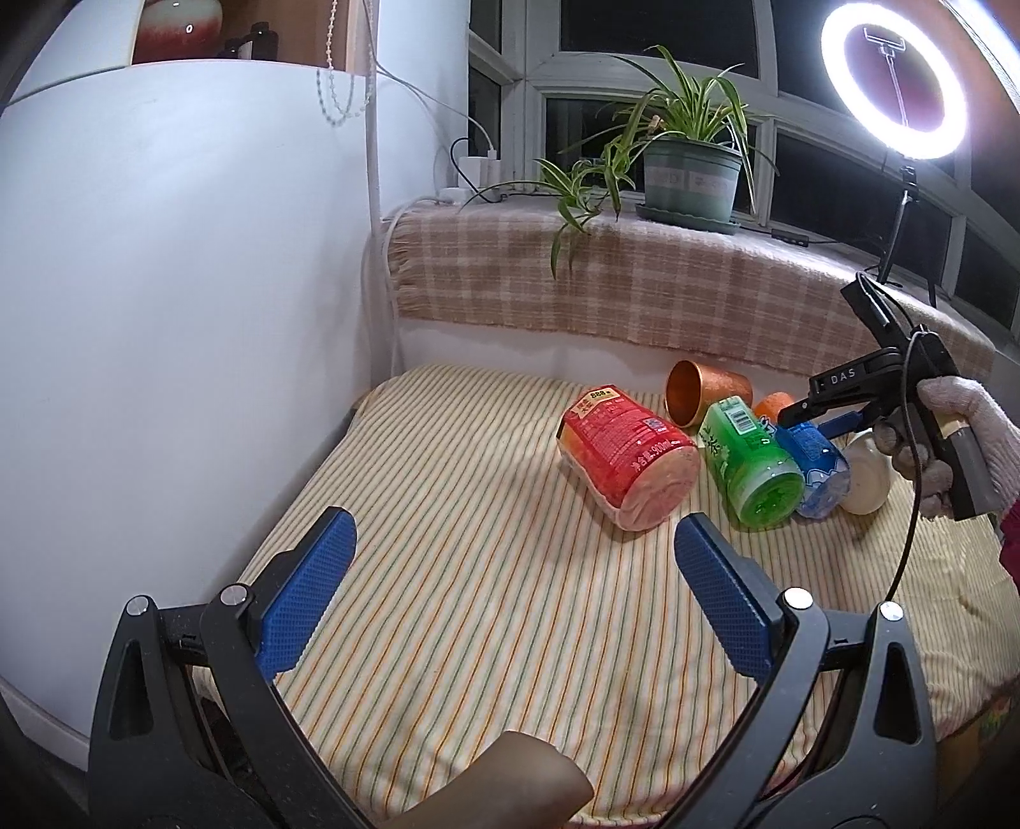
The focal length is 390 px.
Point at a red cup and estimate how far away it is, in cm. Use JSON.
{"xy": [627, 463], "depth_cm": 25.7}
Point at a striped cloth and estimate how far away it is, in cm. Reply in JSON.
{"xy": [485, 573], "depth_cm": 25.9}
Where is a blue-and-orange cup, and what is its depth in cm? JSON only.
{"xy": [818, 469], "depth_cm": 25.7}
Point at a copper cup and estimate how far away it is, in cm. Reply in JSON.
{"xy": [699, 388], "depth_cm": 39.5}
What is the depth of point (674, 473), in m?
0.267
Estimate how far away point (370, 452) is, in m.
0.370
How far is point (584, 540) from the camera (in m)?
0.286
